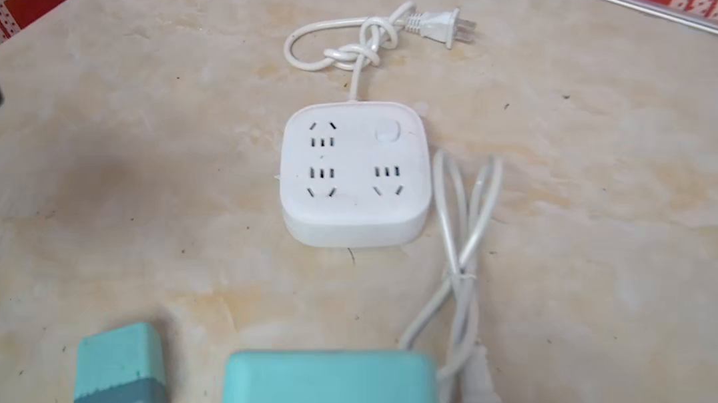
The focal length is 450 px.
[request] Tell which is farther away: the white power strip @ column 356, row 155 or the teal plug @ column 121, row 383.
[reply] white power strip
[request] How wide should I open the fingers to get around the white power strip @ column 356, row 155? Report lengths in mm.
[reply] 96
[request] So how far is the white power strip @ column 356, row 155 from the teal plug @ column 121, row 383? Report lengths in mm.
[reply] 186
